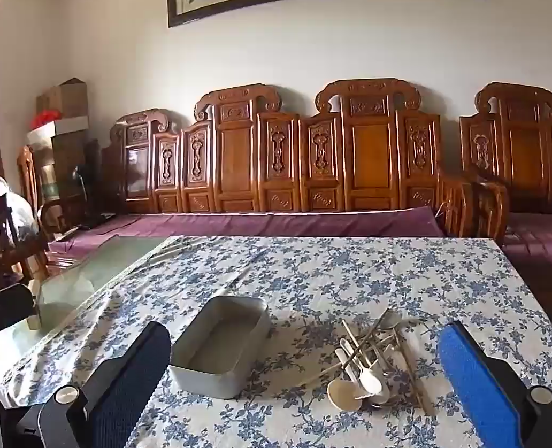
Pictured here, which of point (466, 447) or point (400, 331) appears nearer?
point (466, 447)

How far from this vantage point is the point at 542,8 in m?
1.02

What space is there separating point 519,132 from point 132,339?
5.780 feet

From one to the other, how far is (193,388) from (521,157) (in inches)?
65.27

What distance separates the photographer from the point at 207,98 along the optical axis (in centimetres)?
174.9

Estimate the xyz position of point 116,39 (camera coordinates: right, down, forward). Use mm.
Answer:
(-1141, -1281, 1847)

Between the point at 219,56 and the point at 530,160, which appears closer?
the point at 530,160

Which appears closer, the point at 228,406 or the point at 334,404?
the point at 334,404

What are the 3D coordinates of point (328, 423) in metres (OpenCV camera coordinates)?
(0.065, 0.266, 0.378)

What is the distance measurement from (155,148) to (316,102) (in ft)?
3.34

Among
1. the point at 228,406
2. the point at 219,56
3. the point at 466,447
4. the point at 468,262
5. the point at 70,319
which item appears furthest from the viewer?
the point at 219,56

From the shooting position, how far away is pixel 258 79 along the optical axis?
65.70 inches

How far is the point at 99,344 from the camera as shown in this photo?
0.58 metres

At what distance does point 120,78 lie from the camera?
1926mm

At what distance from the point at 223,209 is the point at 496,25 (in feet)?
5.88

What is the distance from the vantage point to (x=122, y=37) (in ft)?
5.99

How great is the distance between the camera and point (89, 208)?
187.0 centimetres

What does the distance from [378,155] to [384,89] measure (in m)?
0.34

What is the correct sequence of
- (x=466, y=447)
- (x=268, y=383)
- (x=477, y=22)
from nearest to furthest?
(x=466, y=447)
(x=268, y=383)
(x=477, y=22)

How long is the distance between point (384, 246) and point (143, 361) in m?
0.87

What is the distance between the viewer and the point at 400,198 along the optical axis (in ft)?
4.92

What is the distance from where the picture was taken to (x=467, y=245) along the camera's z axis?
820 millimetres

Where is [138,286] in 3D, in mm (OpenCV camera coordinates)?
(-370, 163, 820)
